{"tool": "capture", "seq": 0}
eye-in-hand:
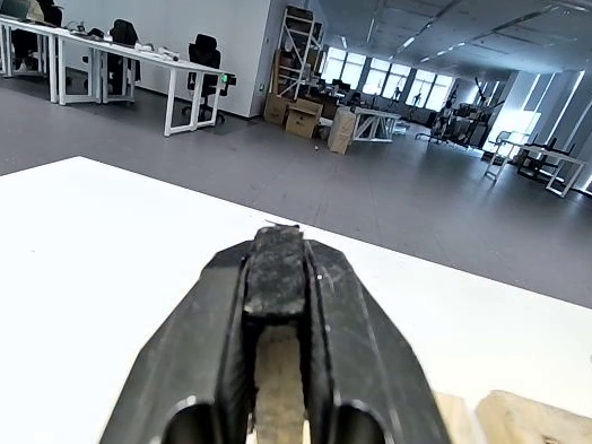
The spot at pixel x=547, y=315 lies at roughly 16 inches from the camera.
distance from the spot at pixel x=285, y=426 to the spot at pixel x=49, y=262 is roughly 12 inches
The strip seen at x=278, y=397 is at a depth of 3 inches.
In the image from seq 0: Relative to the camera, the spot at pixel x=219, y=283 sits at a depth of 3 inches.
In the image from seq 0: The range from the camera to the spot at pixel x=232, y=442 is 2 inches.
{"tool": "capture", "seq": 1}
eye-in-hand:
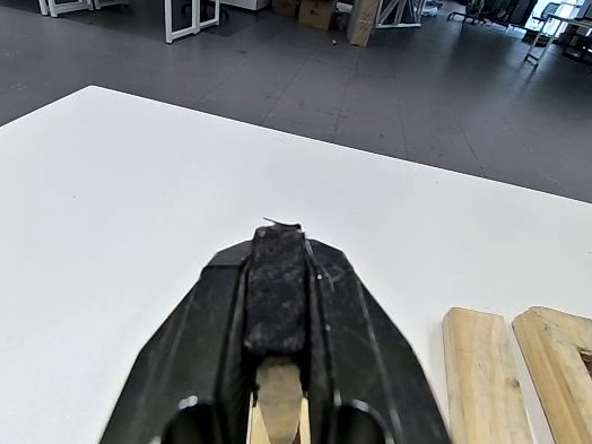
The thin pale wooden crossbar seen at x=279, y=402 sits 3 inches from the camera.
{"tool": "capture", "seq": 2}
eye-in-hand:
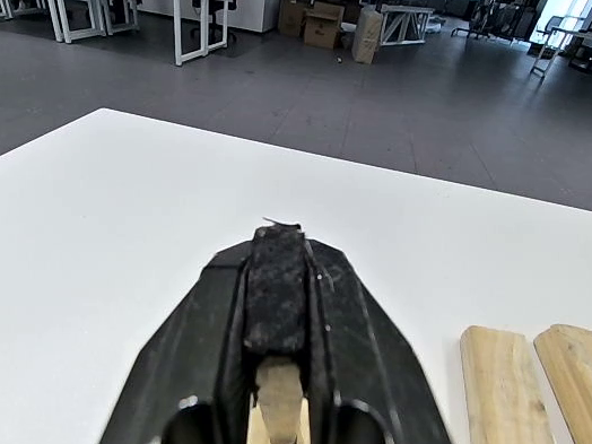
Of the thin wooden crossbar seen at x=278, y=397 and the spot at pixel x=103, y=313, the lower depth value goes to the thin wooden crossbar seen at x=278, y=397.
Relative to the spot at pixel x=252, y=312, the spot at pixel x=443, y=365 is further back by 6 inches.
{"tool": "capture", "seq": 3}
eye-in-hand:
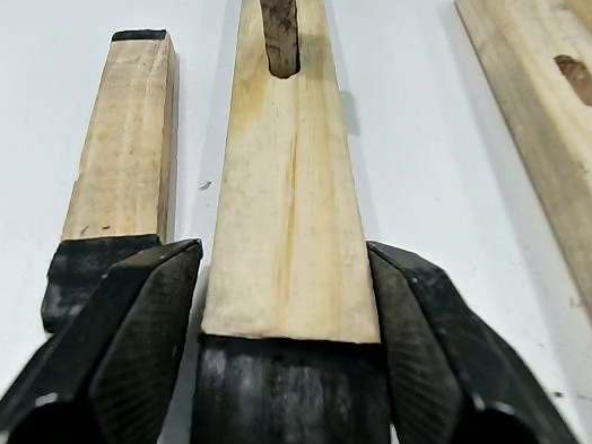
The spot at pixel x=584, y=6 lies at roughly 7 inches from the camera.
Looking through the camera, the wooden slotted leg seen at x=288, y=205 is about 4 inches away.
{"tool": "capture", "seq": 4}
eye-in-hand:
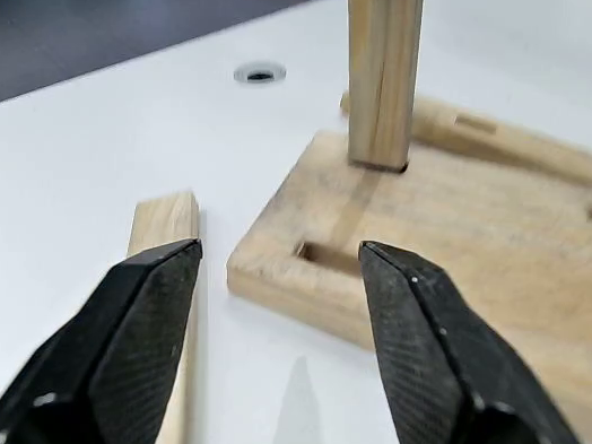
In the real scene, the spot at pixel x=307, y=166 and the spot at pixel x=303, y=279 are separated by 4 inches, point to point.
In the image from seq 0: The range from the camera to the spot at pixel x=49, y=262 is 11 inches.
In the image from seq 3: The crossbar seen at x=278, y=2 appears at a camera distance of 4 inches.
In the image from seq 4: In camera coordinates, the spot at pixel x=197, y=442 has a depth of 6 inches.
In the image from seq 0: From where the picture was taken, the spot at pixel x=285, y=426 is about 3 inches away.
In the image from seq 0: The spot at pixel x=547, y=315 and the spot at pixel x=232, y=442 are 19 inches apart.
